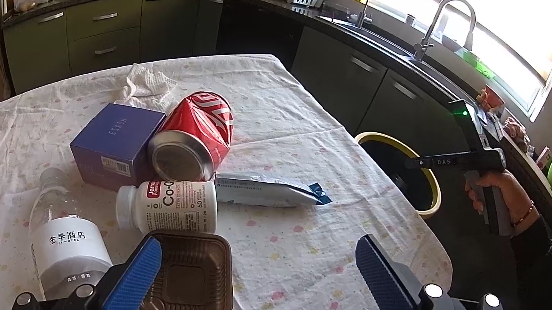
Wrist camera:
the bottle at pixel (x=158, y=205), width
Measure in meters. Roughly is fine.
0.04 meters.

